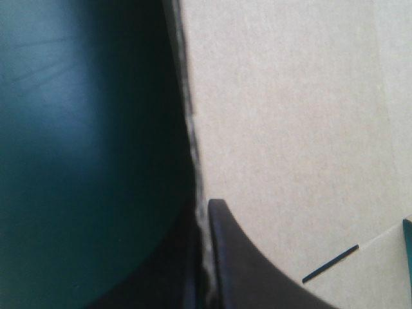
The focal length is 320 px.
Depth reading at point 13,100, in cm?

14.5 cm

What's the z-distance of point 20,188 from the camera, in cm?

14.9 cm

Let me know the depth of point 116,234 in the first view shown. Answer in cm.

16.8 cm

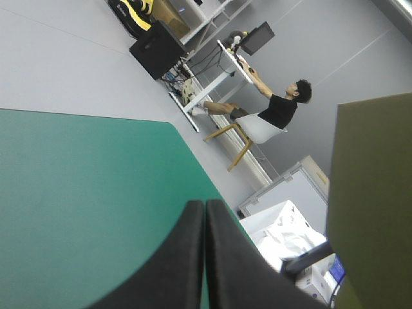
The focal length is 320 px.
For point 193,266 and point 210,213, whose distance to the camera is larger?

point 210,213

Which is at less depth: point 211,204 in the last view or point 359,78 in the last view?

point 211,204 in the last view

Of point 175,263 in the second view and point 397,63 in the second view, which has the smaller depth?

point 175,263 in the second view

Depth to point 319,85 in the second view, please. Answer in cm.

315.2 cm

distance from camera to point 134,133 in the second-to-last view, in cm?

16.9 cm

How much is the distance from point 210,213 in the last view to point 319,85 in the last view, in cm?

330.0 cm

